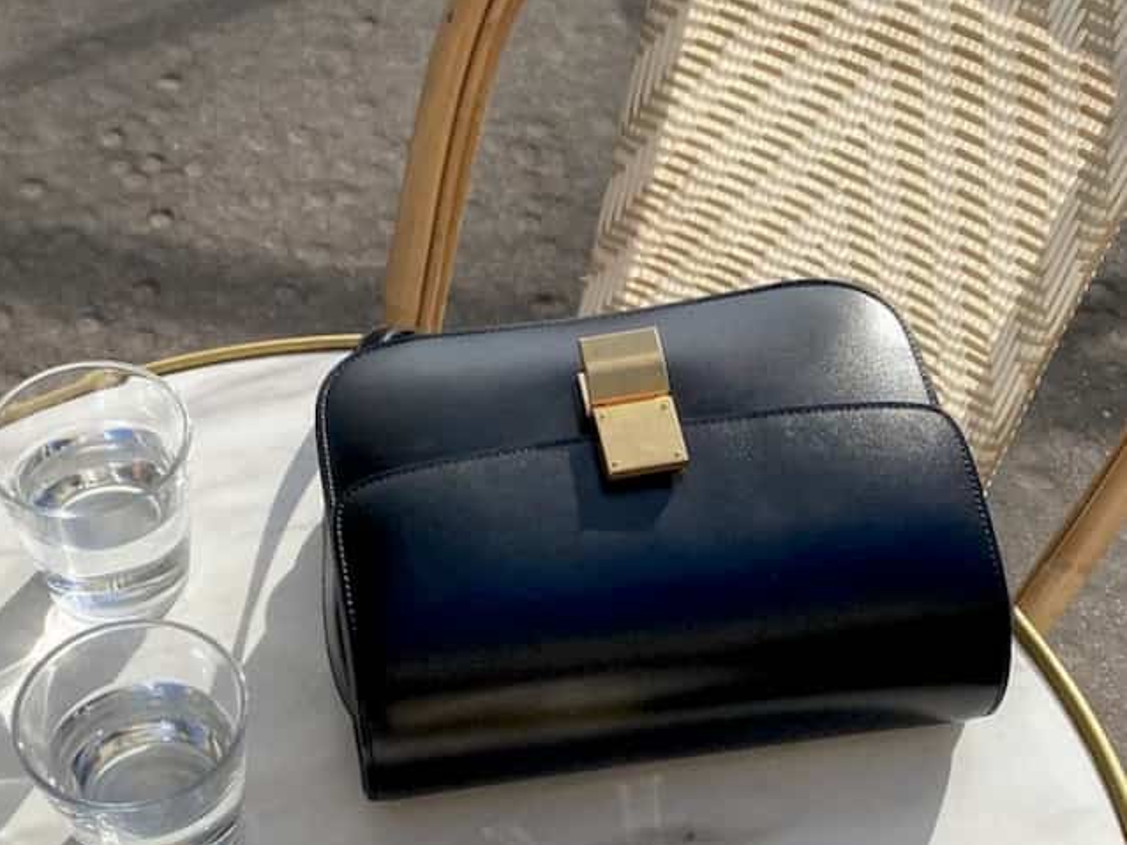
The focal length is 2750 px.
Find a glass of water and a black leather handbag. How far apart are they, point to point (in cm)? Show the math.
Glass of water: pixel (140, 750), depth ~ 106.7 cm
Black leather handbag: pixel (649, 538), depth ~ 99.1 cm
Difference across the image ~ 20.4 cm
Depth difference = 106.7 - 99.1 = 7.6 cm
Distance = sqrt(difference across the image**2 + depth difference**2) = sqrt(20.4**2 + 7.6**2) = 21.8 cm
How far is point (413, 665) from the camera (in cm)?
98.7
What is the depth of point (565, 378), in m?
1.016
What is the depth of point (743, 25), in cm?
126.8
